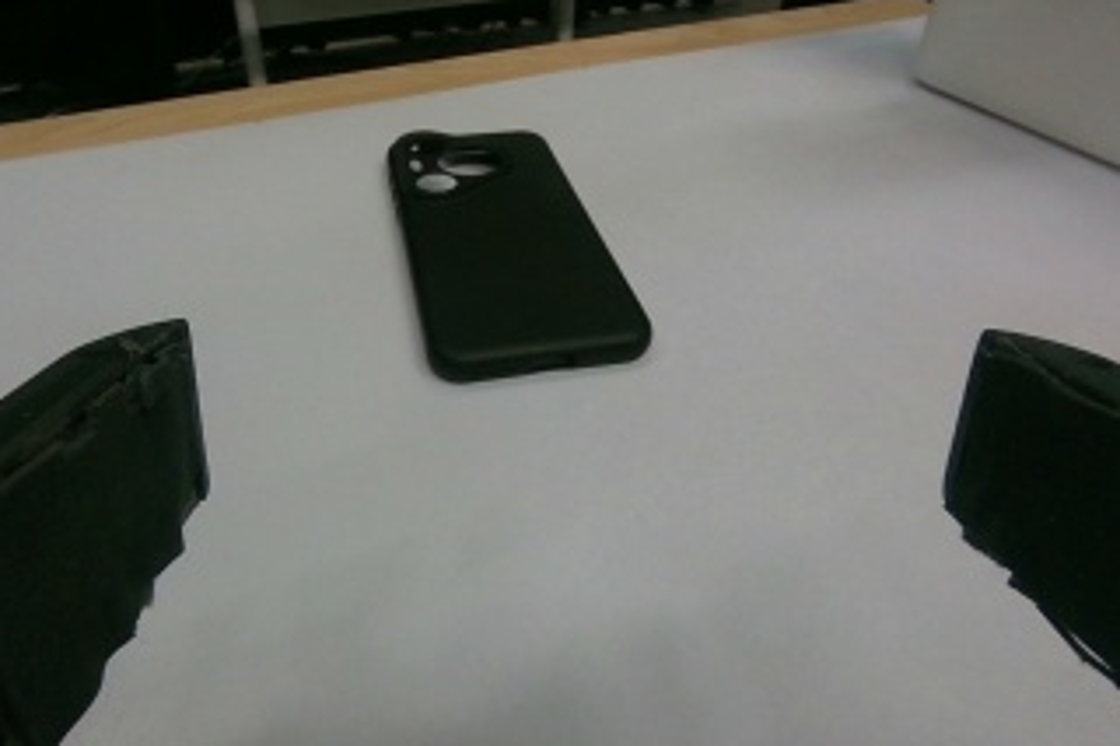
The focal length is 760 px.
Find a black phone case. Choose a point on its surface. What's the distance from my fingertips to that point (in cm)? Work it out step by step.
Where the fingertips would meet: at (568, 377), depth ≈ 11.4 cm
Black phone case: at (516, 257), depth ≈ 29.0 cm
Forward = object depth − fingertip depth = 29.0 − 11.4 = 17.6 cm
Right of the fingertips ≈ -0.5 cm
Down from the fingertips ≈ -3.4 cm
Distance = √(forward² + right² + down²) = √(17.6² + (-0.5)² + (-3.4)²) = 17.9 cm
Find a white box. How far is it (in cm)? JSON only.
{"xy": [1093, 47], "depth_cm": 36.9}
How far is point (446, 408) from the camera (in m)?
0.241
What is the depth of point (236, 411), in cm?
23.8
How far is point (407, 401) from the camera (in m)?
0.243
